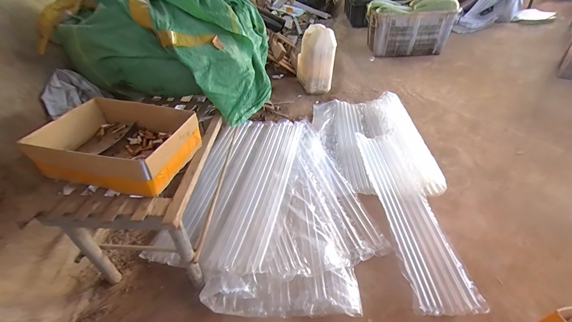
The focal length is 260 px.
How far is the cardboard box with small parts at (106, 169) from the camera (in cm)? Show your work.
Edge pixels: (19, 139), (185, 165)
Physical size ≈ 39.9 cm
Apparent size = √((185 - 19)² + (165 - 139)²) = 168 px
Depth = focal length × physical size / apparent size = 260 × 39.9 / 168 = 61.8 cm
